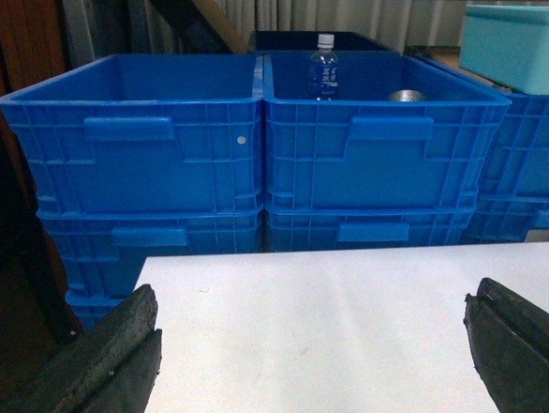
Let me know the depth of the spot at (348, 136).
approx. 47.7cm
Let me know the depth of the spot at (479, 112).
approx. 47.8cm
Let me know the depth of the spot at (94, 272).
approx. 58.0cm
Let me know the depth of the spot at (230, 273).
approx. 50.8cm
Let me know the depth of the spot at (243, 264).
approx. 52.5cm
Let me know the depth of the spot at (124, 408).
approx. 8.7cm
